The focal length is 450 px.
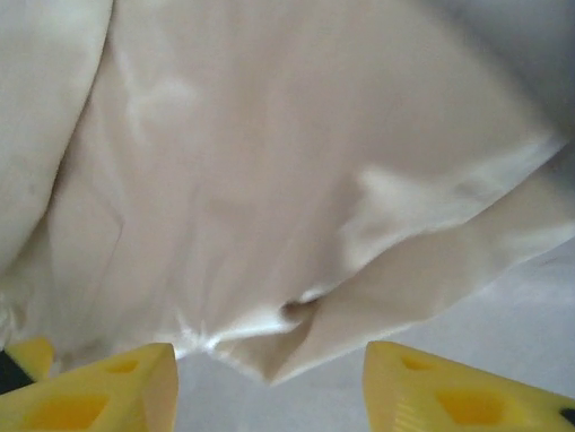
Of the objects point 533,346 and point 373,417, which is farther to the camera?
point 533,346

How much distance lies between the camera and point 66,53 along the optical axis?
0.22 metres

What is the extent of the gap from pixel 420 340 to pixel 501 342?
0.113 ft

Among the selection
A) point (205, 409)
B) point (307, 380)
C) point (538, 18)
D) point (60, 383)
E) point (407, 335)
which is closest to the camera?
point (60, 383)

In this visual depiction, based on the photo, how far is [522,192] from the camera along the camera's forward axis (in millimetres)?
152

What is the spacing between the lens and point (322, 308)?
180 millimetres

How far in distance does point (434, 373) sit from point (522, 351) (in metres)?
0.13

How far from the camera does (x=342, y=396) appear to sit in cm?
25.6

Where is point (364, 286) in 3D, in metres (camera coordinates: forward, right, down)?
(0.174, 0.029, 0.027)

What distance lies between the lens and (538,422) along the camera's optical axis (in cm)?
6.2

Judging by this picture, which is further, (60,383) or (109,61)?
(109,61)

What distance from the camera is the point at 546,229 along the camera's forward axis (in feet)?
0.49

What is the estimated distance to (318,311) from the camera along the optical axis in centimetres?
18.2

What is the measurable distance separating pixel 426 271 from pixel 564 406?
0.10m

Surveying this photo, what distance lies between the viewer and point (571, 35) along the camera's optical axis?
0.440 ft

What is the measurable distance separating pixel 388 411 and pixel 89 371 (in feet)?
0.17

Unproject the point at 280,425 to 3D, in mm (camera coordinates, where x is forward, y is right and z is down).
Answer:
(303, -5, 141)

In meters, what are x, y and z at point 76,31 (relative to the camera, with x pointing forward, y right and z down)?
(0.215, -0.107, -0.094)

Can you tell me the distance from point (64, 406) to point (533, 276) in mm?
161

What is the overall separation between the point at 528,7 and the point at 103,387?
0.501ft

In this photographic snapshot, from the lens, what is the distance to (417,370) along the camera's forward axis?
0.259 ft

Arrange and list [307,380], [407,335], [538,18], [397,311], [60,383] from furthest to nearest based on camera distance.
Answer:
[307,380] → [407,335] → [397,311] → [538,18] → [60,383]

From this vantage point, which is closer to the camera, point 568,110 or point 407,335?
point 568,110
